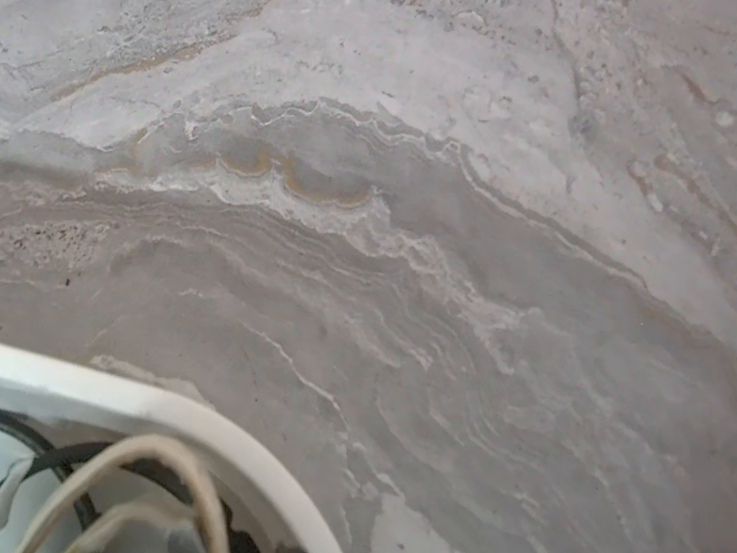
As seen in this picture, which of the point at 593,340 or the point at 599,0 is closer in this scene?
the point at 593,340

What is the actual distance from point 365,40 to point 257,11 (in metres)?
0.040

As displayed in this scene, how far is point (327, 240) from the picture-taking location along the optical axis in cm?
20.0

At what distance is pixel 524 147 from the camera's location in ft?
0.744

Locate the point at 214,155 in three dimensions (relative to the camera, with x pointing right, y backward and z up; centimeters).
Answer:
(-5.2, -20.2, 3.8)

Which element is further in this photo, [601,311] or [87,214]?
[601,311]

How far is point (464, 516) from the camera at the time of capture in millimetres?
186

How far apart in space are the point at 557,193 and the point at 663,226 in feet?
0.107

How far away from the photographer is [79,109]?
19.6 cm

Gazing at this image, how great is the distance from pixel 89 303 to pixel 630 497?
16.0 centimetres

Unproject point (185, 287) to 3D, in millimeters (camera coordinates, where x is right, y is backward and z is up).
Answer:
(-57, -187, -3)

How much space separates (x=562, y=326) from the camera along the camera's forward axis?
0.684 feet

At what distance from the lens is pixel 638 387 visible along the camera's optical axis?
0.208 m

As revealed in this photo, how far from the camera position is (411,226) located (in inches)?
8.20

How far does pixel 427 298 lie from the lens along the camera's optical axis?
0.662ft

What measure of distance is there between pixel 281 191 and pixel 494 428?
90 mm
